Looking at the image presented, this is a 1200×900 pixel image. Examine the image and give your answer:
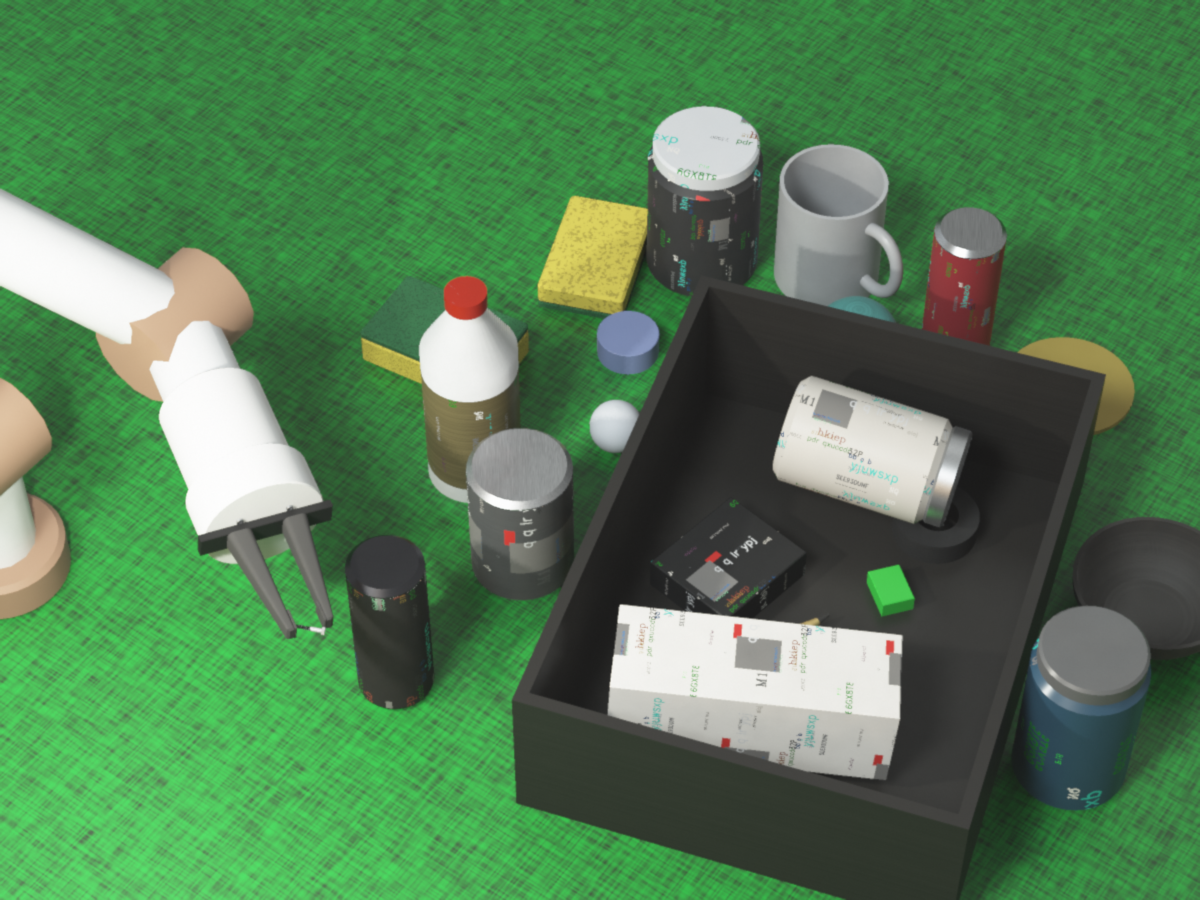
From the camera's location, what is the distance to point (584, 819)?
1.81m

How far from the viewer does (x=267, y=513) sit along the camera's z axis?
1.76 m

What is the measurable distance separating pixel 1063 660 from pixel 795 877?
226 mm

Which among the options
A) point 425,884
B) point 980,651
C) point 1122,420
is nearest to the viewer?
point 425,884

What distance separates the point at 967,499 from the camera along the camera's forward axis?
6.459 ft

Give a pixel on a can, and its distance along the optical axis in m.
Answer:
(390, 621), 1.795 m

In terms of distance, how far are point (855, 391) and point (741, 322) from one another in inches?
4.31

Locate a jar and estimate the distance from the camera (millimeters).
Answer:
(871, 452), 1903 millimeters

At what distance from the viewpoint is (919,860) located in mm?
1713

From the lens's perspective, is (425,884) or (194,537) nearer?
(425,884)

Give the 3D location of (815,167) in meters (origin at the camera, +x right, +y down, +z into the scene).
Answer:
(0.168, -0.220, 2.113)

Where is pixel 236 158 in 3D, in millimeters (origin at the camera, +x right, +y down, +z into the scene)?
(-300, -240, 2236)

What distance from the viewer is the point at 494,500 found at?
6.093 feet

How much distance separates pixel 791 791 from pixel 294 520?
364 millimetres

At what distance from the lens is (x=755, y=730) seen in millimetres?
1790

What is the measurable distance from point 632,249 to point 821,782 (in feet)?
1.91

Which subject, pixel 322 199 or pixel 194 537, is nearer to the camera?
pixel 194 537

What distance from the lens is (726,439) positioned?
6.666 ft

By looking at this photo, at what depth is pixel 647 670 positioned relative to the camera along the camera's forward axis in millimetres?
1780
